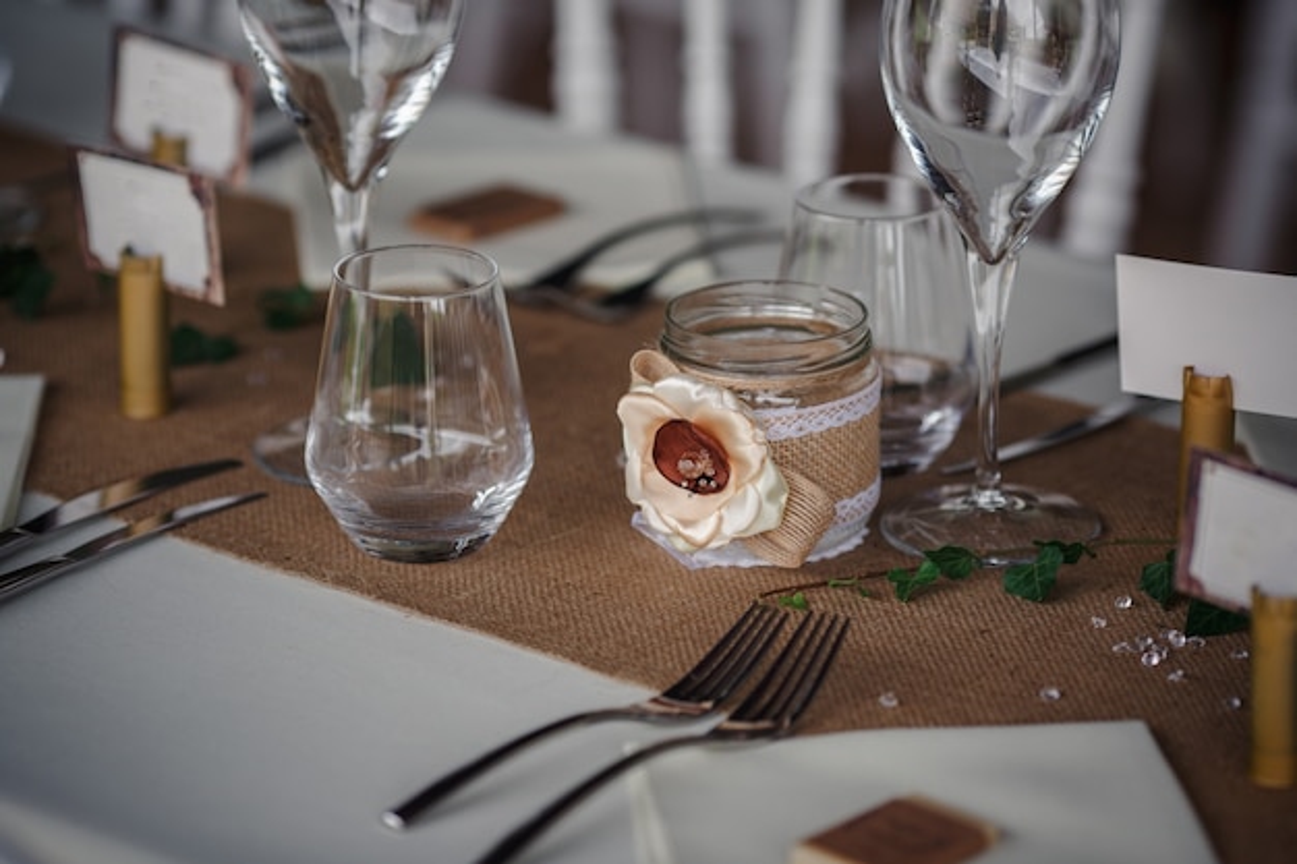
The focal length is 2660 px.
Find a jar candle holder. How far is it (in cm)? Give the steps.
Pixel: (755, 425)
Edges: (728, 564), (784, 282)
Apparent span = sqrt((784 - 728)^2 + (564 - 282)^2) = 288 px
Actual span ≈ 9.6 cm
Distance from the camera = focal length * actual span / apparent span = 2660 * 9.6 / 288 = 88.7 cm
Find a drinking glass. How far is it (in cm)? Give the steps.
Pixel: (419, 405)
Edges: (415, 247), (423, 558)
Apparent span = sqrt((423 - 415)^2 + (558 - 247)^2) = 311 px
Actual span ≈ 10.3 cm
Distance from the camera = focal length * actual span / apparent span = 2660 * 10.3 / 311 = 88.1 cm
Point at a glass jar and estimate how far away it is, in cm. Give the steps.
Pixel: (794, 384)
Edges: (724, 284), (877, 502)
Apparent span = sqrt((877 - 724)^2 + (502 - 284)^2) = 266 px
Actual span ≈ 9.0 cm
Distance from the camera = focal length * actual span / apparent span = 2660 * 9.0 / 266 = 90.0 cm
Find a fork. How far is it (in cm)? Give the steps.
Pixel: (653, 707)
Edges: (384, 819), (782, 624)
Apparent span = sqrt((782 - 384)^2 + (819 - 624)^2) = 443 px
Actual span ≈ 13.7 cm
Distance from the camera = focal length * actual span / apparent span = 2660 * 13.7 / 443 = 82.3 cm
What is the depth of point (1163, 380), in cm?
90.4
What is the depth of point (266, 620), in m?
0.872
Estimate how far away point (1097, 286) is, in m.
1.195
